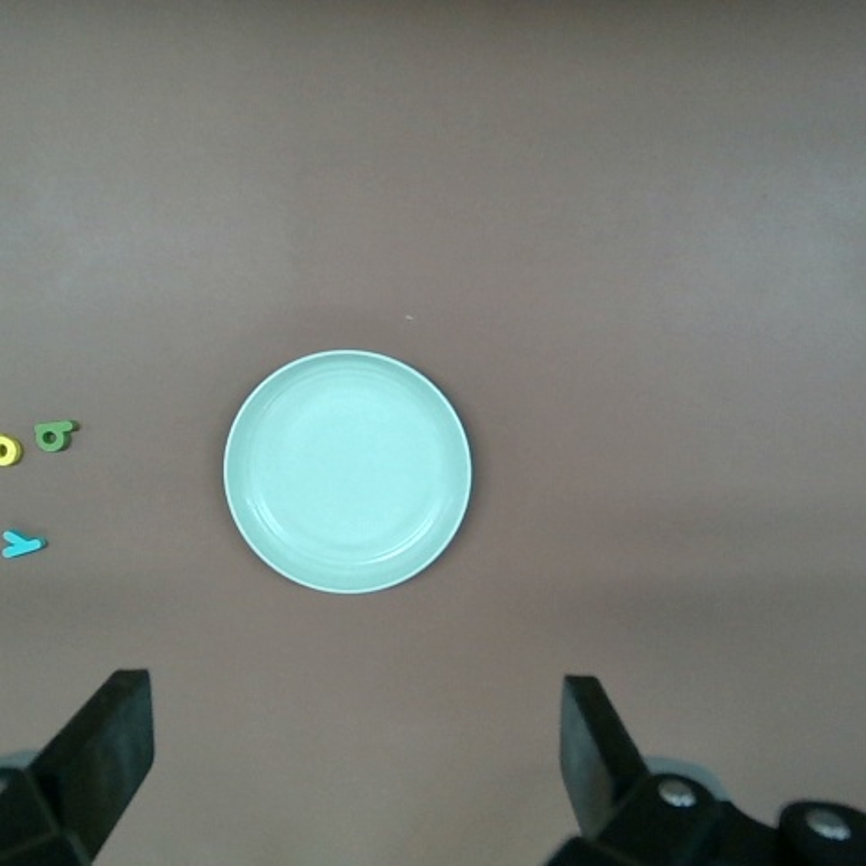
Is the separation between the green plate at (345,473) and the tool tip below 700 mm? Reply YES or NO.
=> YES
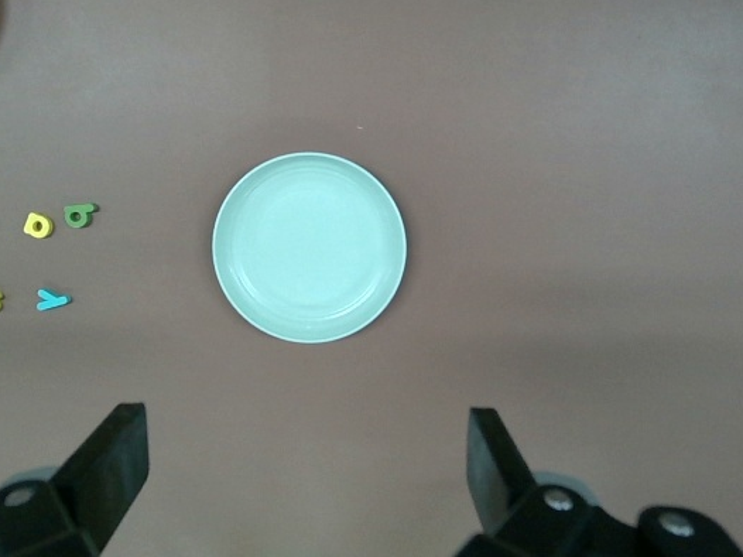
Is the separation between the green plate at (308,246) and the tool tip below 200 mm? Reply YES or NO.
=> NO
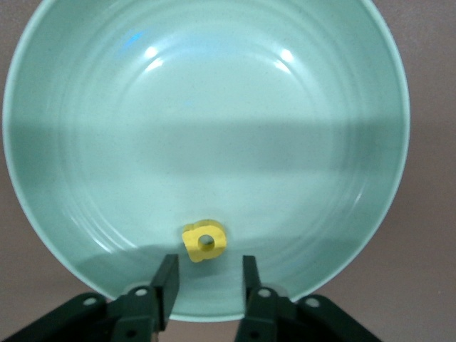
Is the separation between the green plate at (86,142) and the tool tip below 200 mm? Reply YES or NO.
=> YES
